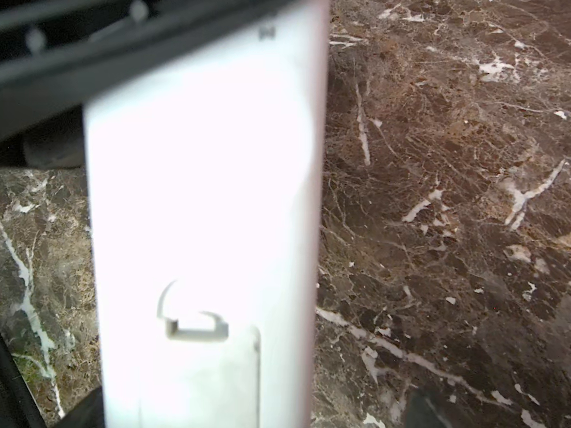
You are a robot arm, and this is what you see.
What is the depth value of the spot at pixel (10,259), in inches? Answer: Around 11.7 inches
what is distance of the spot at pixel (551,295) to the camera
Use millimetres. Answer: Around 237 millimetres
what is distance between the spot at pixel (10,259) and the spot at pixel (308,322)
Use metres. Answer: Around 0.358 metres
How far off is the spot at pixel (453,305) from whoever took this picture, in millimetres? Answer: Around 241 millimetres
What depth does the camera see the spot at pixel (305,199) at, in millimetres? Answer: Around 63 millimetres
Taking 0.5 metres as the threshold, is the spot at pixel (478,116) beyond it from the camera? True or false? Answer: False
